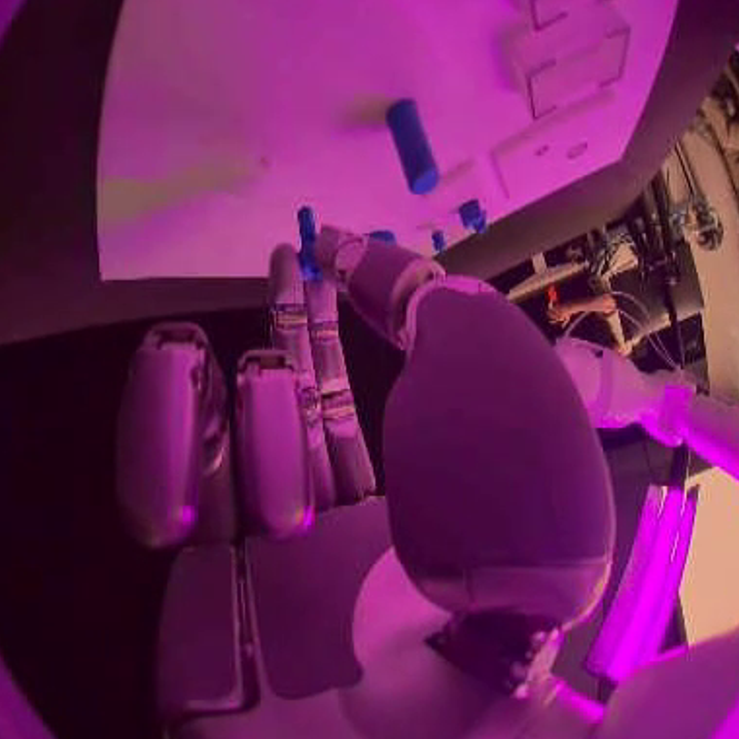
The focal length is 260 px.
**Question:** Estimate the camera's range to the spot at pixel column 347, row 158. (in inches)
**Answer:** Approximately 6 inches

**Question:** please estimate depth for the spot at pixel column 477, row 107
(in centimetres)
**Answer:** Approximately 12 centimetres

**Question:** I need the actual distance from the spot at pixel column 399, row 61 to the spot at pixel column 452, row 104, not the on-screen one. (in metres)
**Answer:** Approximately 0.05 metres

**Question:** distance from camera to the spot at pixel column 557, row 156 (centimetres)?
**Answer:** Approximately 17 centimetres

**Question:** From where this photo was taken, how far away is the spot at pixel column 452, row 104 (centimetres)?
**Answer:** Approximately 12 centimetres

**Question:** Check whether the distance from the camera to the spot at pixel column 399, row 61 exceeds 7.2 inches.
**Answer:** No

